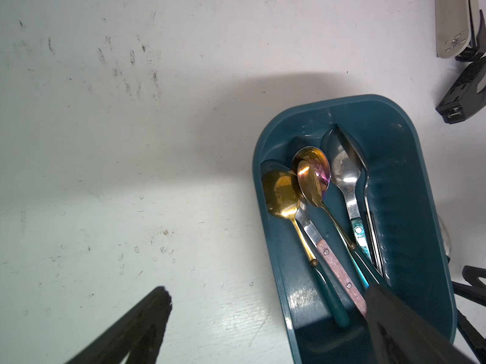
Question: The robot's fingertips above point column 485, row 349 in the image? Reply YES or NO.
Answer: YES

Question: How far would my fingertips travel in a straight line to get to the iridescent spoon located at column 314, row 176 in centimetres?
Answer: 13.3

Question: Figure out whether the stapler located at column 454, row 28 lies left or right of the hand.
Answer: right

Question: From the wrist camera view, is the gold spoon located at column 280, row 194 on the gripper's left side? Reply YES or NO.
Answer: NO

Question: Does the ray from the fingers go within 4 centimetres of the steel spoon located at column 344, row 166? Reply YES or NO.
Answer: NO

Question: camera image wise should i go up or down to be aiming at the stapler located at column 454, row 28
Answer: up

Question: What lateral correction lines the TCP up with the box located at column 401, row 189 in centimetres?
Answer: right by 14.1

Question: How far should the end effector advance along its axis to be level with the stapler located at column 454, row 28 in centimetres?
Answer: 28.2

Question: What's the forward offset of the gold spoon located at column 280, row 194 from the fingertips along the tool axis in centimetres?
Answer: 11.6

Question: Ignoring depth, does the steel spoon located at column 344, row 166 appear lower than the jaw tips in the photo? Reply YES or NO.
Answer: NO

